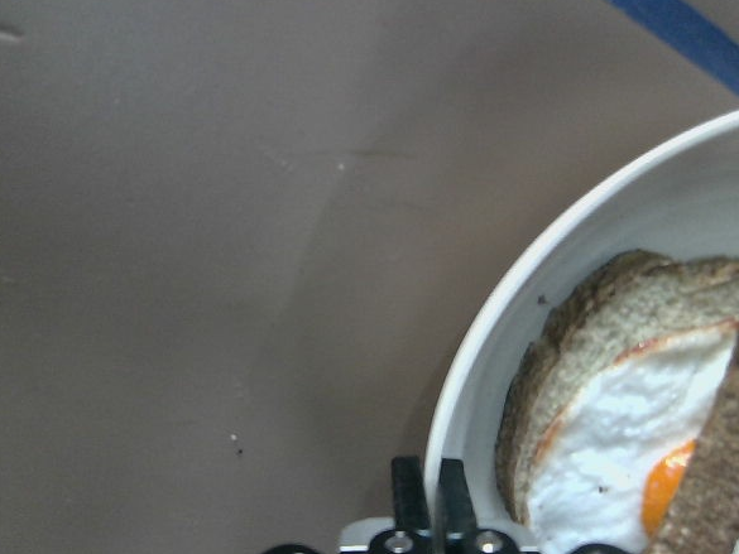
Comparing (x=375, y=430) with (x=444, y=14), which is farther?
(x=375, y=430)

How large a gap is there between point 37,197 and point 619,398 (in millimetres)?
153

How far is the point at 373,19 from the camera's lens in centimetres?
13.4

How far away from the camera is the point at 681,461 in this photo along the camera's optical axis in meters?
0.155

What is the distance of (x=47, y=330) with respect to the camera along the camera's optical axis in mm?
146

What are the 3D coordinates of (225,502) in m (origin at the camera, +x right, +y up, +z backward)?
(-0.042, -0.066, -0.171)

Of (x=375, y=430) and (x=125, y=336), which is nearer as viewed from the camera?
(x=125, y=336)

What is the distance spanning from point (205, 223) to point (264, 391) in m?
0.049

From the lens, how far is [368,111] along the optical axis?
0.141 m

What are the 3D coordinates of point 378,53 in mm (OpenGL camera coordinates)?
(2, 52, -137)

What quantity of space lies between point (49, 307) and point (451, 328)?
104mm

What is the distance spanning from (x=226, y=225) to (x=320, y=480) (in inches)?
3.21

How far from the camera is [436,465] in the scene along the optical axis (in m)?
0.146

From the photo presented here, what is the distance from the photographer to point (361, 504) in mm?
179

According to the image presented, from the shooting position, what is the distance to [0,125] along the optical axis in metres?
0.130

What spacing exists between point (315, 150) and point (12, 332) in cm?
8.7

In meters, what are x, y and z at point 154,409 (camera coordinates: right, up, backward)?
(-0.058, -0.036, -0.158)

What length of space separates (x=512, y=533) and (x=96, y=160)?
13.8cm

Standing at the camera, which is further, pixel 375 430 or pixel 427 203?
pixel 375 430

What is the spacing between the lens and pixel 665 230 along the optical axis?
15.8cm

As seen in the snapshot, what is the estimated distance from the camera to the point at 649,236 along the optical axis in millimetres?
158
